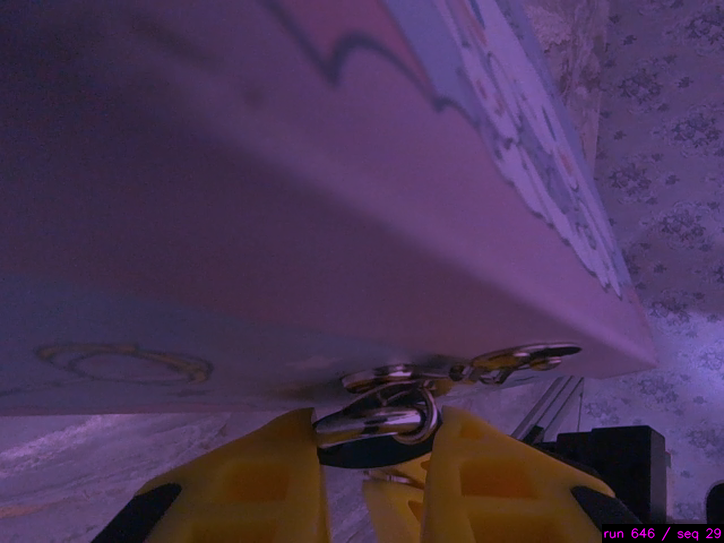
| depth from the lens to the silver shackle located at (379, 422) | 75 mm. |
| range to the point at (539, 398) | 508 mm. |
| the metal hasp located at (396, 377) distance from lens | 82 mm. |
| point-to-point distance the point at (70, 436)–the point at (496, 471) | 119 mm. |
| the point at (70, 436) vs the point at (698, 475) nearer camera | The point at (70, 436). |
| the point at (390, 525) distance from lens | 116 mm. |
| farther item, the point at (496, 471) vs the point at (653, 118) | The point at (653, 118). |
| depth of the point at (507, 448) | 73 mm. |
